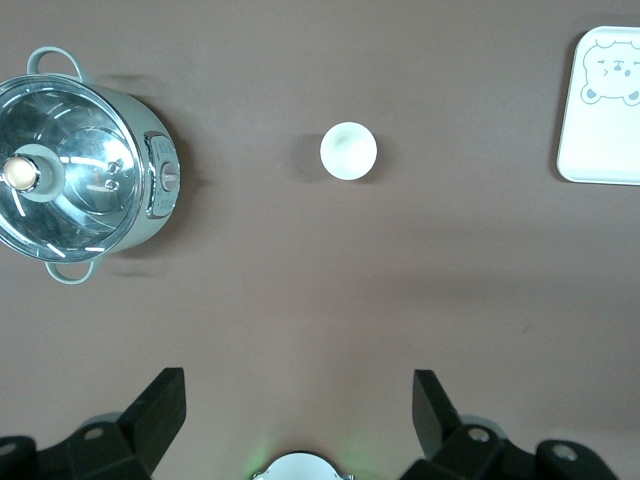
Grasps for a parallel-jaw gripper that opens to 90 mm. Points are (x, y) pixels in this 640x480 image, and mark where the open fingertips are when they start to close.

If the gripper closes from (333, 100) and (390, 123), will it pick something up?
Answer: No

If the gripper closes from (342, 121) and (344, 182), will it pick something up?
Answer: Yes

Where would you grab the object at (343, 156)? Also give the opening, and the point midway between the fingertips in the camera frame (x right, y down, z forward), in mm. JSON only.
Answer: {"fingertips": [[320, 137], [375, 167]], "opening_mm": 90, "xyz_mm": [36, -134, 562]}

